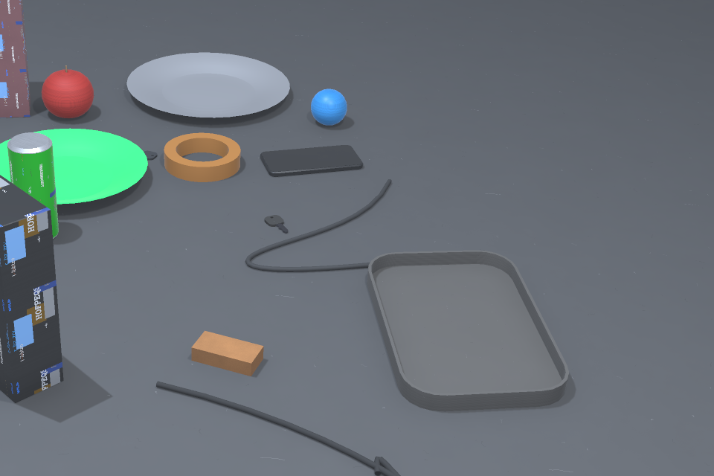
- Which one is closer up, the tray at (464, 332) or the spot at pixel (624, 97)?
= tray at (464, 332)
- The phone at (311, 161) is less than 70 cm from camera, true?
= No.
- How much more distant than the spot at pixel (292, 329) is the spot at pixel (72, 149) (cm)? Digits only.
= 33
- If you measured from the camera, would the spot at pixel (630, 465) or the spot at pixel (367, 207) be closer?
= spot at pixel (630, 465)
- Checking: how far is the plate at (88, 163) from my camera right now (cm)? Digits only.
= 164
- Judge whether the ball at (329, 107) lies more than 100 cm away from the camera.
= Yes.
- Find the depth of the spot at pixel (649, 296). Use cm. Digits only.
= 145
